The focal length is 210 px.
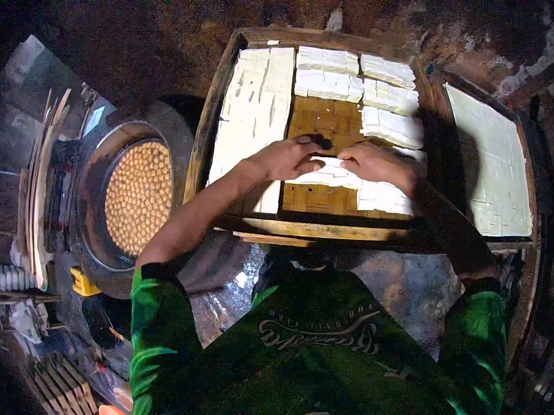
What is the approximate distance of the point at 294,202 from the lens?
46.2cm

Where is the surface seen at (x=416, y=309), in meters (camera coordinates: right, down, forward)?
(1.116, 0.833, 1.306)

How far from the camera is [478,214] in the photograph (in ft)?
1.38

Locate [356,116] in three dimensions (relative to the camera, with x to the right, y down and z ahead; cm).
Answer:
(19.8, -23.4, 48.0)

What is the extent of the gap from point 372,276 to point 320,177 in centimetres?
120.0

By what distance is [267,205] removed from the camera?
44.9 cm

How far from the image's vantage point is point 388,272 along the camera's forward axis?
4.463 feet

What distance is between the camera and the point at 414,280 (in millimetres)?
1344

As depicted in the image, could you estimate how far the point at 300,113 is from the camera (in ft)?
1.61

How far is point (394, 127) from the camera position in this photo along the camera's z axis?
0.44 metres

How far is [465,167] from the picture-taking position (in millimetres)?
431

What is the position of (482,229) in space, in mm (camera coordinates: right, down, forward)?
(623, 66, 419)

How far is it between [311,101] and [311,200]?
0.26 m

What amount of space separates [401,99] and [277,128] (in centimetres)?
35.2

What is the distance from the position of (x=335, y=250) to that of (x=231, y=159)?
1.05 meters

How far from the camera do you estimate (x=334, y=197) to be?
1.503 ft

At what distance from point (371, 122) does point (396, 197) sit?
0.620 feet

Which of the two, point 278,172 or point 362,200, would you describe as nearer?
point 278,172

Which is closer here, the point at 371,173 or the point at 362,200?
the point at 371,173

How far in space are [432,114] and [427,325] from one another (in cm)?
177.0
